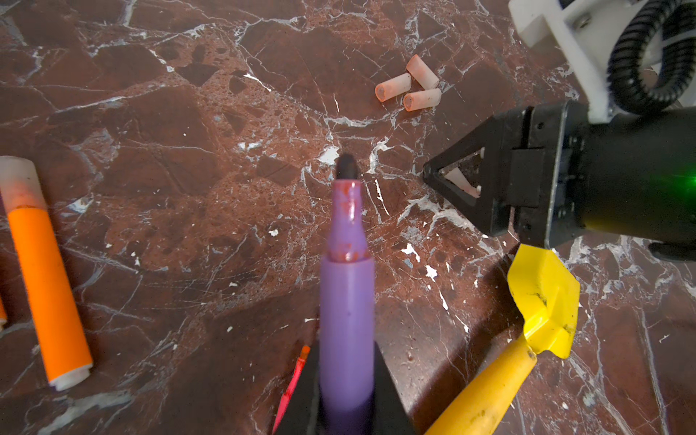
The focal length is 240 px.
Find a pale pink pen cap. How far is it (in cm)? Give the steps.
Location: (417, 67)
Edges: (410, 60), (434, 87)
Span in the image = √((434 − 410)² + (87 − 60)²) = 36 px
Actual span ≈ 3.8 cm
Depth = focal length × actual span / span in the image = 240 × 3.8 / 36 = 25.3 cm
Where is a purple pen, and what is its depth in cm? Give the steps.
Location: (346, 310)
Edges: (320, 294), (374, 295)
Span in the image = √((374 − 320)² + (295 − 294)²) = 54 px
Actual span ≈ 1.4 cm
Depth = focal length × actual span / span in the image = 240 × 1.4 / 54 = 6.2 cm
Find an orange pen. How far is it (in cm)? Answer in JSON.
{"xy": [66, 355], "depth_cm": 12.7}
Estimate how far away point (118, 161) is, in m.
0.173
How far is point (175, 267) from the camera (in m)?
0.160
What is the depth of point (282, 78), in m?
0.226
